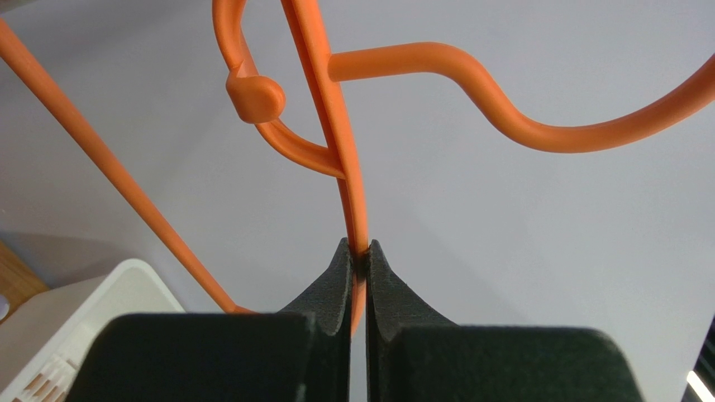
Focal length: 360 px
Compute the depth of the surface at <213, 267> in camera coordinates. Round it. Say it as you would aloud. Fifty centimetres
Give the depth of the surface at <486, 146> relative to the camera. Round it. Say it as you would aloud. Forty-one centimetres
what depth is the surface at <453, 369> at
Round it. Say it as you would aloud. Three centimetres
